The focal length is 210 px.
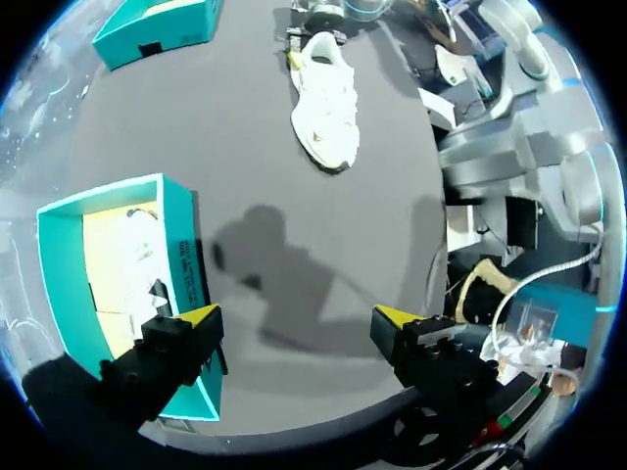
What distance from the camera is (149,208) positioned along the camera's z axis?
0.29 meters

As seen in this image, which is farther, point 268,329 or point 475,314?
point 475,314

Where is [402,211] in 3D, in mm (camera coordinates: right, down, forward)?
(220, -52, 442)

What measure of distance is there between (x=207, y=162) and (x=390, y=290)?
466 mm

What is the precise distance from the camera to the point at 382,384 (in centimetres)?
46.1

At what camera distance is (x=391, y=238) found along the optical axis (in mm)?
435

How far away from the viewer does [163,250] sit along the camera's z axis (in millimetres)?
188

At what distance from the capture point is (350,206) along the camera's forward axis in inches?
15.90

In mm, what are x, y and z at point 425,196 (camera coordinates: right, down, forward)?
(305, -98, 466)

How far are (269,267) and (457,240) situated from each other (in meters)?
0.92

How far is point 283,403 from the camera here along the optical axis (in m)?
0.38

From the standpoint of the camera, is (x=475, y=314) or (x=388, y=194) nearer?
(x=388, y=194)

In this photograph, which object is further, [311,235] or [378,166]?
[378,166]

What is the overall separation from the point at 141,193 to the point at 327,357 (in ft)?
1.55

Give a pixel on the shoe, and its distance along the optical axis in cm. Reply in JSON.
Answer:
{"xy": [327, 103], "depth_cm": 29.6}

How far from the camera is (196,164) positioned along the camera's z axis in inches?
12.52

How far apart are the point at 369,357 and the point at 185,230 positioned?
1.611 feet

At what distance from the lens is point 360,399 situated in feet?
1.46
